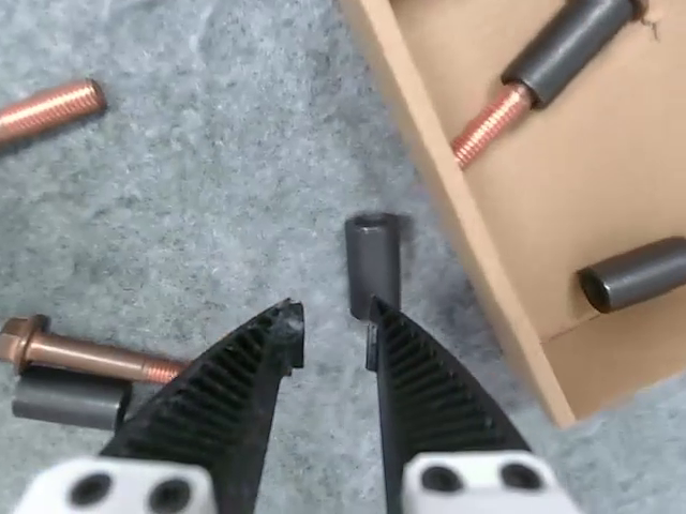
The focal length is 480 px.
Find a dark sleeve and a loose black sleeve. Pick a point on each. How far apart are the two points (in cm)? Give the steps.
Dark sleeve: pixel (549, 73), depth ~ 14.9 cm
Loose black sleeve: pixel (372, 262), depth ~ 16.5 cm
Gap across the image ~ 7.8 cm
Depth gap = 16.5 - 14.9 = 1.6 cm
Total distance = sqrt(gap across the image**2 + depth gap**2) = sqrt(7.8**2 + 1.6**2) = 8.0 cm
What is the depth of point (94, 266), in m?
0.167
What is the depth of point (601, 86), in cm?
16.6
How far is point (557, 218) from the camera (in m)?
0.179
